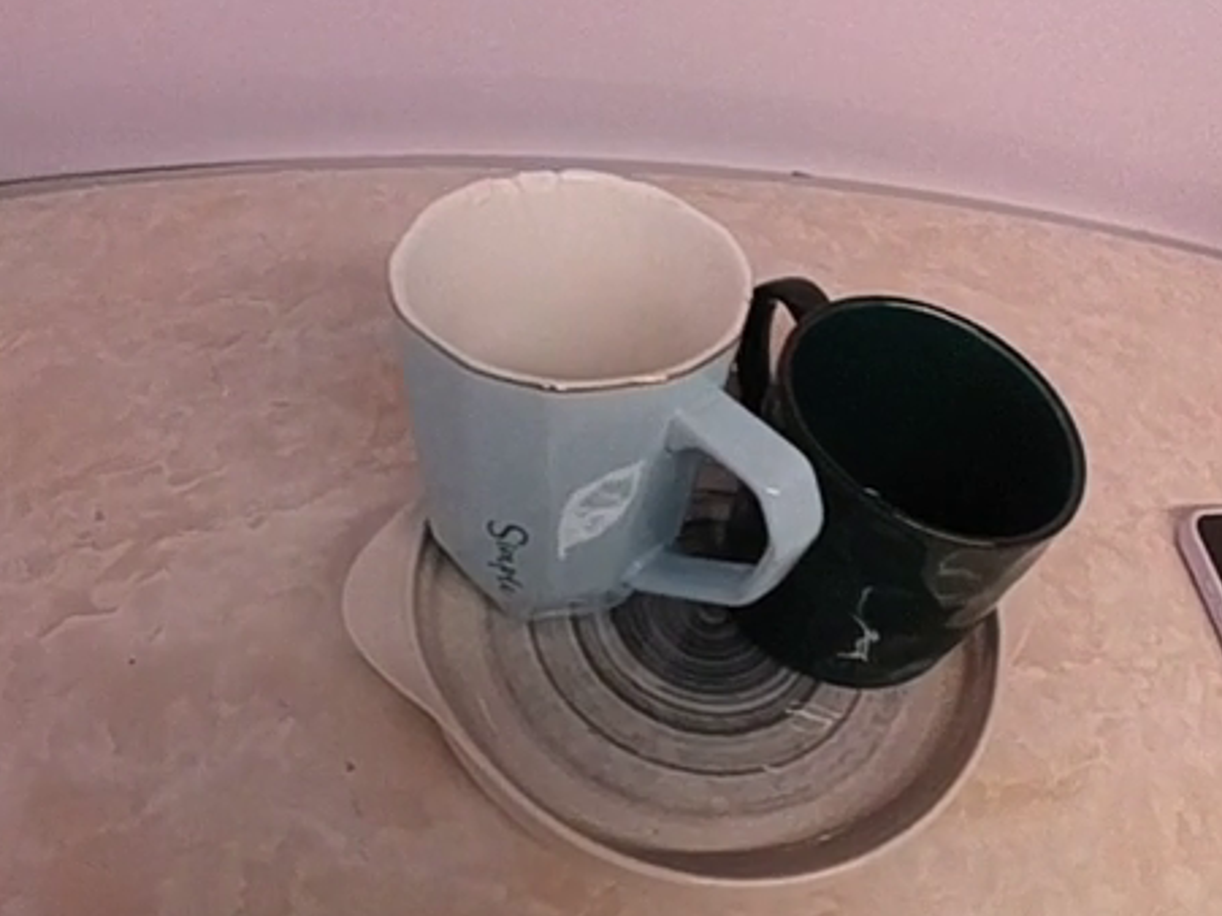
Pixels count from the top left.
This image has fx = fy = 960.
[request] If the goal is to get the dark green mug at [922, 481] farther from the photo's vertical midline, should I tap its left or right side?
a) right
b) left
[reply] b)
[request] After rotating the frame by 180°, which direction from the light blue mug at [556, 386], left or right, would you look to find the dark green mug at [922, 481]?
a) left
b) right
[reply] a)
[request] Towing the light blue mug at [556, 386] and the dark green mug at [922, 481] away from the lens together, is the dark green mug at [922, 481] the trailing one?
a) yes
b) no
[reply] b)
[request] First claim: the dark green mug at [922, 481] is closer to the camera than the light blue mug at [556, 386]. Second claim: the light blue mug at [556, 386] is closer to the camera than the dark green mug at [922, 481]. Which should be rejected, the first claim or the second claim?
a) the first claim
b) the second claim
[reply] a)
